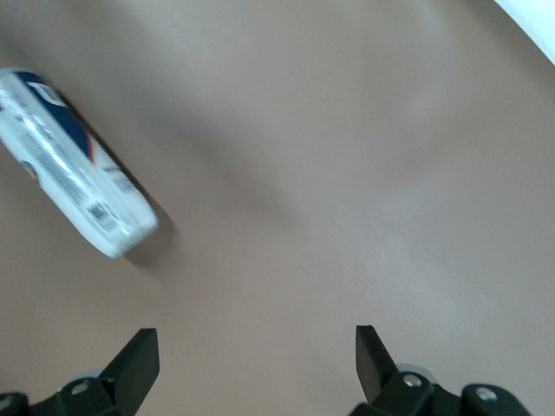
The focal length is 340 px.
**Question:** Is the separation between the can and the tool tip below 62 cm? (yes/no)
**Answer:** Yes.

